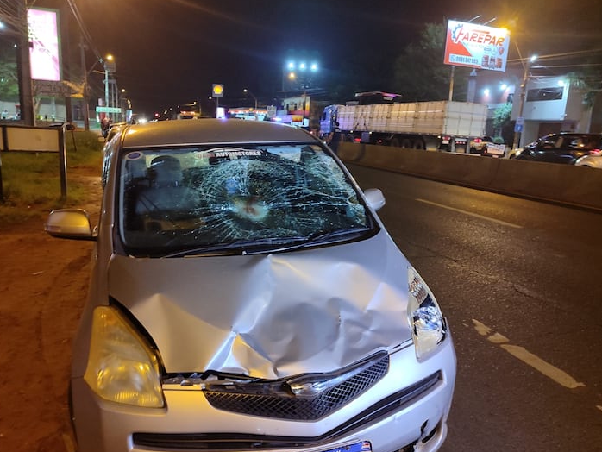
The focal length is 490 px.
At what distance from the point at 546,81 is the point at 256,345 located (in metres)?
42.3

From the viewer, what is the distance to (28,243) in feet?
22.9

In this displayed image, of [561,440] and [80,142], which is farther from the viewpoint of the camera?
[80,142]

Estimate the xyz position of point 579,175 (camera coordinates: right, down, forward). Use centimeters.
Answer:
(677, -123, 1217)

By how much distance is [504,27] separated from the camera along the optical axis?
1294 inches

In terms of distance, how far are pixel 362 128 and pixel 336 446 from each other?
3068 centimetres

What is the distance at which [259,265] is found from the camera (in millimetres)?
2526

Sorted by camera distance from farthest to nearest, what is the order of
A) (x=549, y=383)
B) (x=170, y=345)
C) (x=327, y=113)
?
(x=327, y=113) > (x=549, y=383) > (x=170, y=345)

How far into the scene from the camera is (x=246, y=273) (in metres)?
2.44

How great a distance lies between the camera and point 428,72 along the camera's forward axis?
144ft

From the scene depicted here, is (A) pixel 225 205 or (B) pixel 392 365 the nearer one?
(B) pixel 392 365

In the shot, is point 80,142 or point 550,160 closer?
point 550,160

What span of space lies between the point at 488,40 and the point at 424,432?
35.2m

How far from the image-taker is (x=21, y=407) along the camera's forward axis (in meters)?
3.08

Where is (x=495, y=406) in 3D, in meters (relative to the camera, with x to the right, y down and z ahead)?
(1.27, 1.18, 3.23)

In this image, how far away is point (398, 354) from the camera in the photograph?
2259 mm

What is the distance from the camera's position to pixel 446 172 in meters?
16.7

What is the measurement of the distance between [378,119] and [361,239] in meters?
27.9

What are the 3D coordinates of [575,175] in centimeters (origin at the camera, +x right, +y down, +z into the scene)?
(674, -124, 1227)

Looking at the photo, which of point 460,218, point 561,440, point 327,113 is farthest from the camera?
point 327,113

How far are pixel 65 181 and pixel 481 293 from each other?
8.59 meters

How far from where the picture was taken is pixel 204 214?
316cm

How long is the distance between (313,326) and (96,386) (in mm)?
938
